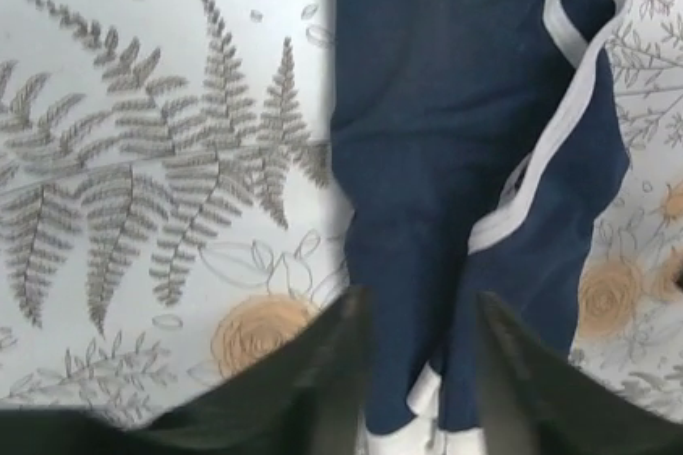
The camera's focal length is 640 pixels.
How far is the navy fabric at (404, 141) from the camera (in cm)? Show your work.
Real size ~ 6.8 cm
Endpoints: (332, 140), (532, 145)
Size in the image = sqrt((532 - 332)**2 + (145 - 140)**2) = 200 px
Distance = focal length * real size / size in the image = 640 * 6.8 / 200 = 21.8 cm
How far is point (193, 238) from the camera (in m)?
0.203
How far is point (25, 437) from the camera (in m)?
0.033
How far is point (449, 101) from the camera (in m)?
0.202
